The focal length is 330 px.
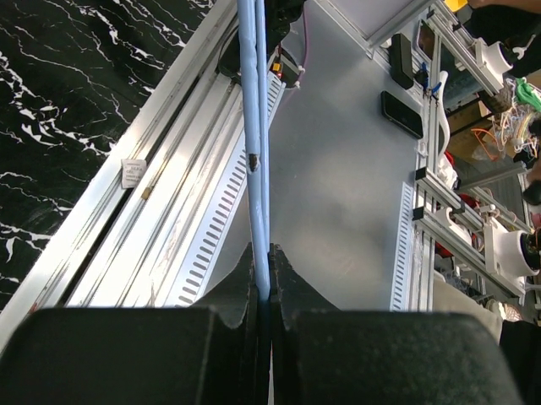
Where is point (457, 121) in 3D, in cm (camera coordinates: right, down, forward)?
(128.6, -58.6, 225.9)

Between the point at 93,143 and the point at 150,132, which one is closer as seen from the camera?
the point at 93,143

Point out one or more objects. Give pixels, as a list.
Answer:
- blue wire (251,126)

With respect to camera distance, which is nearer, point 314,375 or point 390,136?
point 314,375

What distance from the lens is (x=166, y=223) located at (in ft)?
1.31

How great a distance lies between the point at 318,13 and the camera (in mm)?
725

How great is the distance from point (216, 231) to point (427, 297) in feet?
1.53

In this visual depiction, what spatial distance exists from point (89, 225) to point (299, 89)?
0.43m

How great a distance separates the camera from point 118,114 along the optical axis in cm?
40.5

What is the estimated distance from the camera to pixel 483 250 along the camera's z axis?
0.81m

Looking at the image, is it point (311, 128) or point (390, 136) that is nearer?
point (311, 128)

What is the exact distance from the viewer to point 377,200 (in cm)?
65.0

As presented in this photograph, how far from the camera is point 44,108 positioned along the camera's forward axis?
0.36 metres

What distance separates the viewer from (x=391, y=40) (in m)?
0.87

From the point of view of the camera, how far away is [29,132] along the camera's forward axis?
0.34m

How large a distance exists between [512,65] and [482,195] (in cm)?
71.9

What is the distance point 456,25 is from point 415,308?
1126mm

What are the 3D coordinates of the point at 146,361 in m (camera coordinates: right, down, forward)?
(-0.012, 0.015, 0.030)
